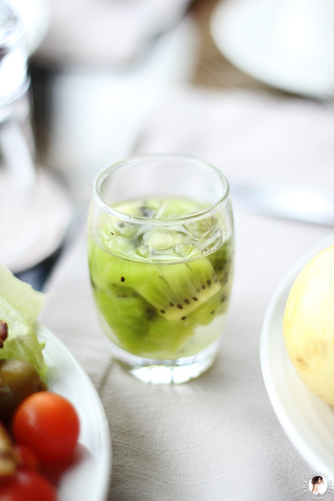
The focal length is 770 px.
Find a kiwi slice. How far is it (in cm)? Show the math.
Location: (179, 287)
Opposite edges: (145, 298), (215, 276)
Span in pixels = √((215 − 145)² + (298 − 276)²) = 73 px
True span ≈ 2.9 cm
Distance from the camera = focal length × true span ÷ span in pixels = 770 × 2.9 ÷ 73 = 30.6 cm
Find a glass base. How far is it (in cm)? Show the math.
Location: (166, 366)
Opposite edges: (121, 366), (211, 364)
Span in pixels = √((211 − 121)² + (366 − 364)²) = 90 px
True span ≈ 3.9 cm
Distance from the camera = focal length × true span ÷ span in pixels = 770 × 3.9 ÷ 90 = 33.4 cm
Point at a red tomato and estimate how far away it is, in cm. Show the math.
Location: (47, 426)
Opposite edges: (28, 397), (68, 457)
Span in pixels = √((68 − 28)² + (457 − 397)²) = 72 px
True span ≈ 2.4 cm
Distance from the camera = focal length × true span ÷ span in pixels = 770 × 2.4 ÷ 72 = 25.7 cm
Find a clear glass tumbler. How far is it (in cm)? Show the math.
Location: (162, 263)
Opposite edges: (158, 156), (166, 381)
Span in pixels = √((166 − 158)² + (381 − 156)²) = 225 px
True span ≈ 9.3 cm
Distance from the camera = focal length × true span ÷ span in pixels = 770 × 9.3 ÷ 225 = 31.8 cm
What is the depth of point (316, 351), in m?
0.280
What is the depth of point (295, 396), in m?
0.284
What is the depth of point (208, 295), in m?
0.314
